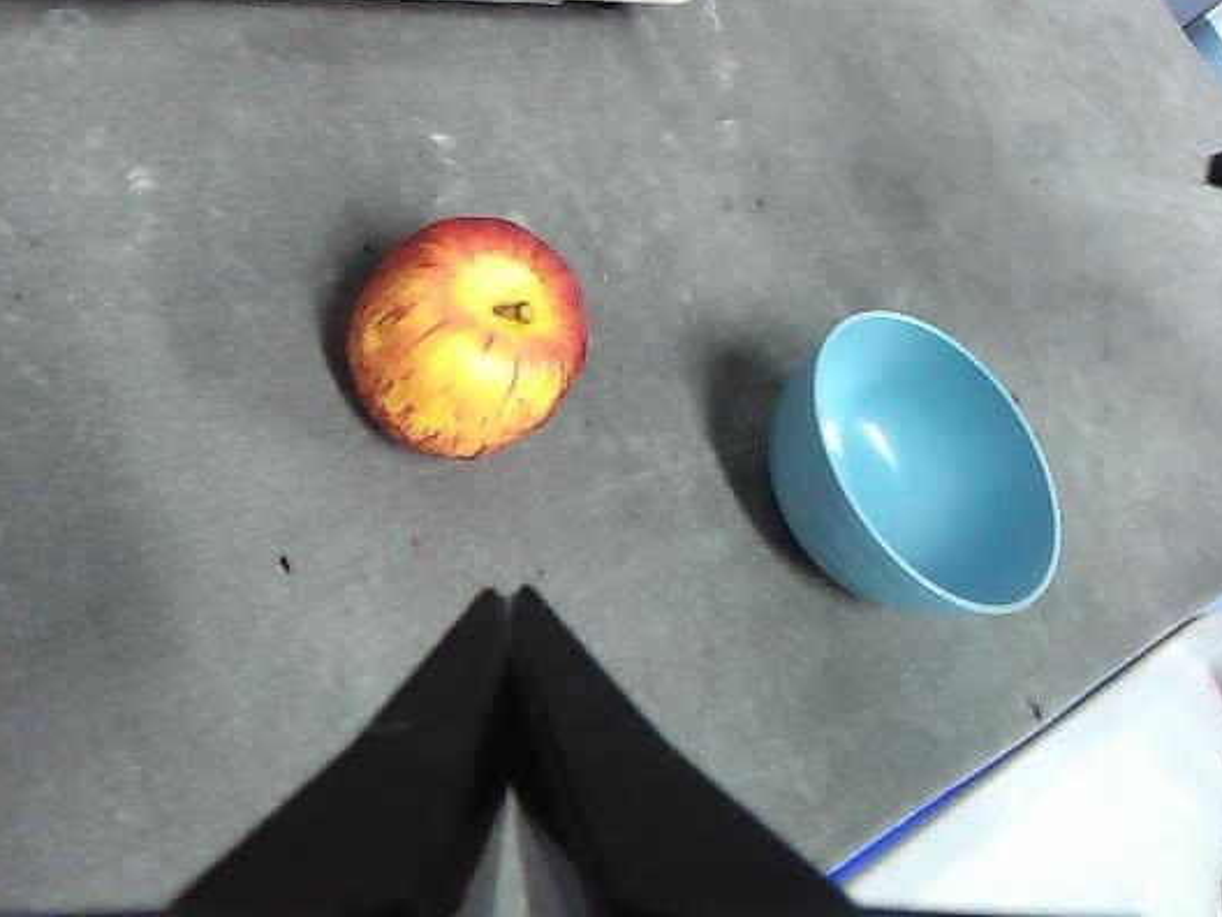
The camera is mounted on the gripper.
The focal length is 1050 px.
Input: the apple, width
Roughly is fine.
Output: That'd be about 68 millimetres.
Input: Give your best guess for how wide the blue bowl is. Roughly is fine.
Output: Roughly 112 millimetres.
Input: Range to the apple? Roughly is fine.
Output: Close to 307 millimetres.
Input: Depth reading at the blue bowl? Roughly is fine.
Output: Close to 450 millimetres.
